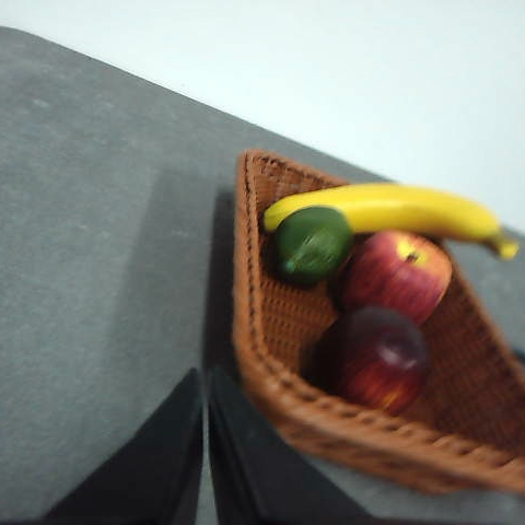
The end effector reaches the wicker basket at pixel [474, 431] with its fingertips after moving 6 in right, 5 in down and 6 in forward.
